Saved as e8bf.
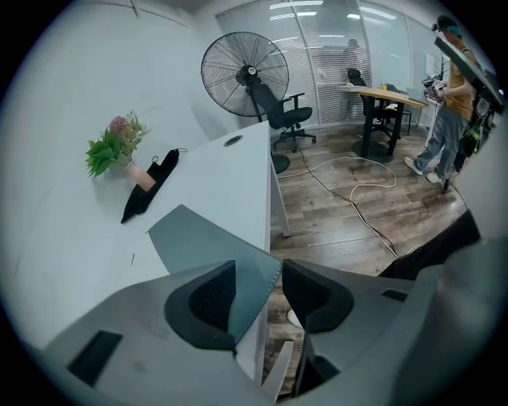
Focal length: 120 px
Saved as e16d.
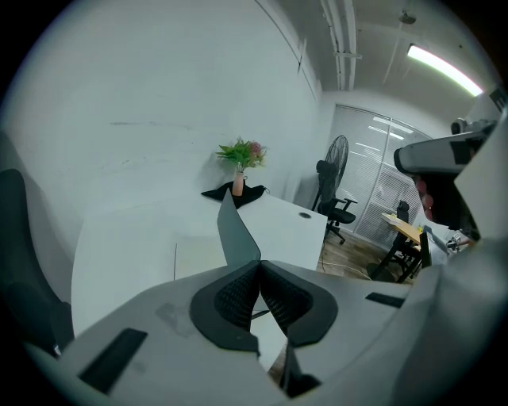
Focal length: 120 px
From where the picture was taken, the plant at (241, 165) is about sixty-two centimetres away.
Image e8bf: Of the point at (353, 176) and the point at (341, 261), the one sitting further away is the point at (353, 176).
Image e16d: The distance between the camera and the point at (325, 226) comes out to forty-eight centimetres.
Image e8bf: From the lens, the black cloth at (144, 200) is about twenty-nine centimetres away.
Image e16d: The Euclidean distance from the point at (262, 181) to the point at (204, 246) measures eighty-eight centimetres.
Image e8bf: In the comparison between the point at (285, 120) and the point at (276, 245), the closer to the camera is the point at (276, 245).
